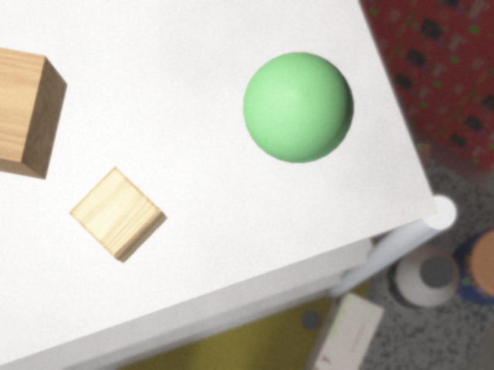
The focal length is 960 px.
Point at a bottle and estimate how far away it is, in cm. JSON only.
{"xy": [422, 278], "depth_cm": 87.8}
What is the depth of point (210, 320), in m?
0.81
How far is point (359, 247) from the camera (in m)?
0.60
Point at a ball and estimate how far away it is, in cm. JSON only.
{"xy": [298, 107], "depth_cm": 34.8}
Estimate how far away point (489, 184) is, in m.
2.00
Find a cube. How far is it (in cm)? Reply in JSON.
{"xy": [118, 215], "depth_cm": 36.0}
